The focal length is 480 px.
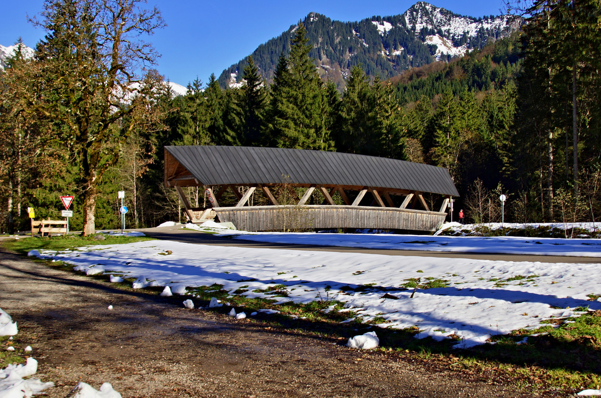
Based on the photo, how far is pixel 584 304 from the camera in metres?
5.80

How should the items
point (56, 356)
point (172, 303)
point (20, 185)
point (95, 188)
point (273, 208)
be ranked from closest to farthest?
point (56, 356)
point (172, 303)
point (95, 188)
point (273, 208)
point (20, 185)

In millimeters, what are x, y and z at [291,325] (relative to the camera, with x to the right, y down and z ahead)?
(-113, 1699, 6356)

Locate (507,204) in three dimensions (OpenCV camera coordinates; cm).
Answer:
(1898, 47, 4251)

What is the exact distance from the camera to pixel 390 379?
13.5ft

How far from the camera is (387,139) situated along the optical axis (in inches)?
2087

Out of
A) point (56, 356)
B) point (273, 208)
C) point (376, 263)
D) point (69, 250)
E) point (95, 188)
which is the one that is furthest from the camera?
point (273, 208)

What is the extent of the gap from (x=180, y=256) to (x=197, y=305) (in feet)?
20.7

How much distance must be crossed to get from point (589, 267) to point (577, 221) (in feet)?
61.9

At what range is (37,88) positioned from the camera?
20.7 metres

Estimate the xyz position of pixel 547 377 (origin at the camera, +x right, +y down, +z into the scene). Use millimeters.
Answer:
(2164, 1568, 4026)

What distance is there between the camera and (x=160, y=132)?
54224mm

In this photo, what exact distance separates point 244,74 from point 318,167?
33.9 m

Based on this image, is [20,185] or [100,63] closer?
[100,63]

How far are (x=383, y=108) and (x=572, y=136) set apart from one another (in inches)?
1068

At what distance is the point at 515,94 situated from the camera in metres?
58.7

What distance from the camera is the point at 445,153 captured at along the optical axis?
207 ft

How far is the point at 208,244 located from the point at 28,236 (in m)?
14.5

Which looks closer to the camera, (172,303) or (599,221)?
(172,303)

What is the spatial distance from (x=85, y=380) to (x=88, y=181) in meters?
18.6

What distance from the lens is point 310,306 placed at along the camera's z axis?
290 inches

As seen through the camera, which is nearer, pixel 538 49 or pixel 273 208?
pixel 273 208

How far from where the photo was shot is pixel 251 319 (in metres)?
6.82
